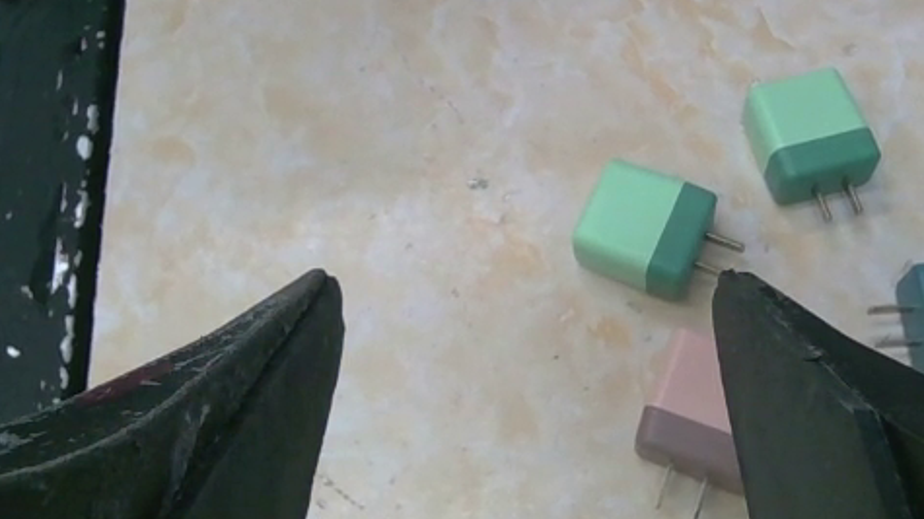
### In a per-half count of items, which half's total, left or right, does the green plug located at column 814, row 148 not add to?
left

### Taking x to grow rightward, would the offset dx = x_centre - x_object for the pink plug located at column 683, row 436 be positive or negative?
negative

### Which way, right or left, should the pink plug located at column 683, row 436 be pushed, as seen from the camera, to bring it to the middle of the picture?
left

